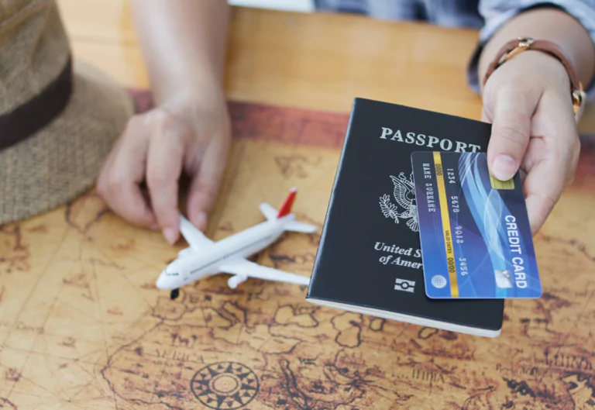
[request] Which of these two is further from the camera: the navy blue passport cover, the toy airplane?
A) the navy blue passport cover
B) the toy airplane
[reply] B
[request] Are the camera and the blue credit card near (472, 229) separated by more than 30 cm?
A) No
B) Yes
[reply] B
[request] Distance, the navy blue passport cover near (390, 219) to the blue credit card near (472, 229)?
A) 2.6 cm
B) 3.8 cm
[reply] B
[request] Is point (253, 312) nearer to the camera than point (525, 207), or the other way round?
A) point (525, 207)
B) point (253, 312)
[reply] A
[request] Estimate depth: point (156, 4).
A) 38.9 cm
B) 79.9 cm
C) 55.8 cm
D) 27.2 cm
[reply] C
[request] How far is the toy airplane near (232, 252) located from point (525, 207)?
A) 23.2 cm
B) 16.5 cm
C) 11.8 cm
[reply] B
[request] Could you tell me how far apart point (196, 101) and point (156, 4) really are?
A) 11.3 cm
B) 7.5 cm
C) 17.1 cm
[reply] B
